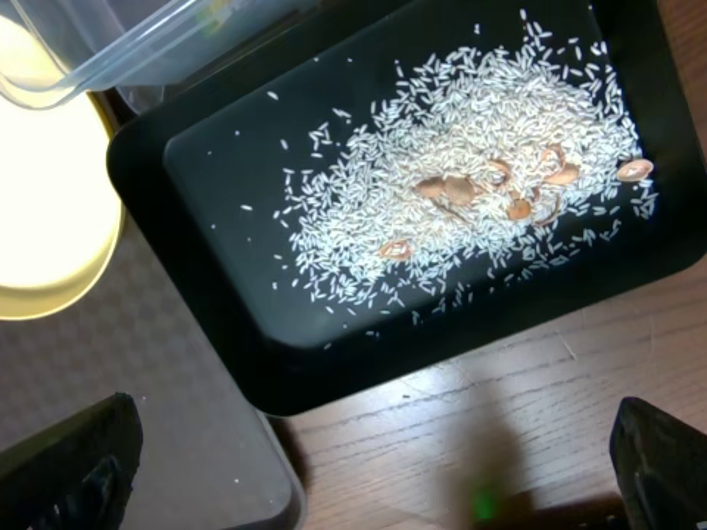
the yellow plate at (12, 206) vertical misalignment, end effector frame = down: 0.022 m
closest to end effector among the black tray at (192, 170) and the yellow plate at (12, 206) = black tray
